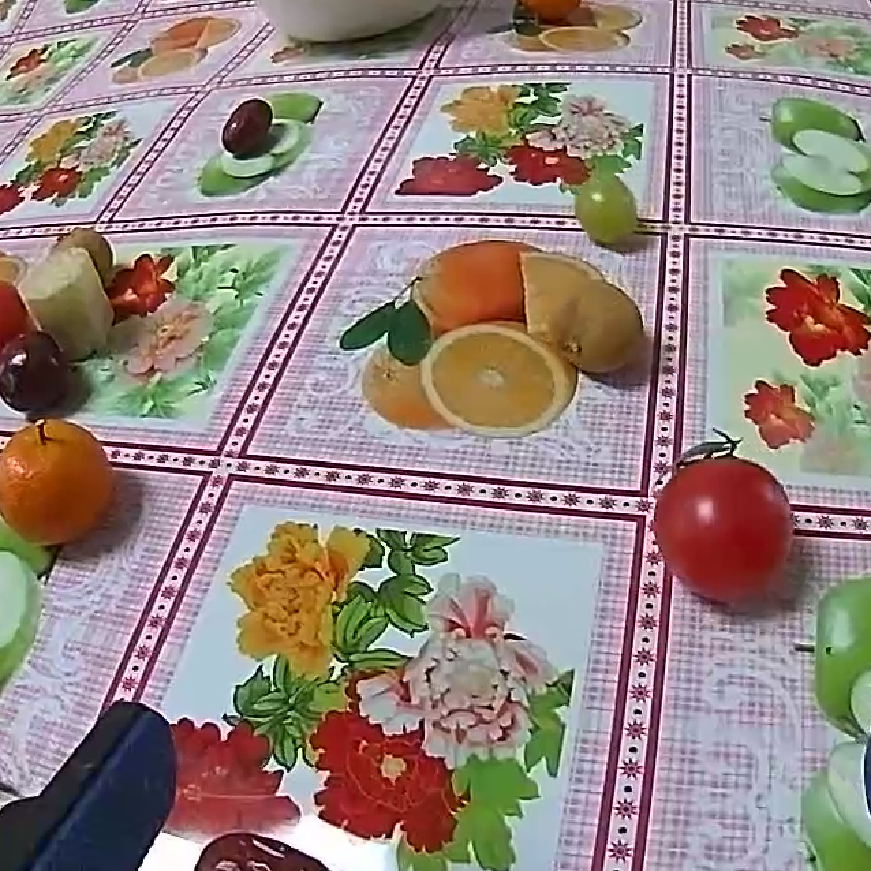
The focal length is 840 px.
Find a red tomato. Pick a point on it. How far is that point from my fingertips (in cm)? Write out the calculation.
Where the fingertips would meet: at (523, 701), depth ≈ 12.9 cm
Red tomato: at (725, 511), depth ≈ 18.2 cm
Forward = object depth - fingertip depth = 18.2 - 12.9 = 5.3 cm
Right of the fingertips ≈ 4.5 cm
Down from the fingertips ≈ -2.7 cm
Total distance = √(forward² + right² + down²) = √(5.3² + 4.5² + (-2.7)²) = 7.5 cm
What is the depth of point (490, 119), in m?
0.349
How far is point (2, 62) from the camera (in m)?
0.488
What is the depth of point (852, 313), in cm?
25.6
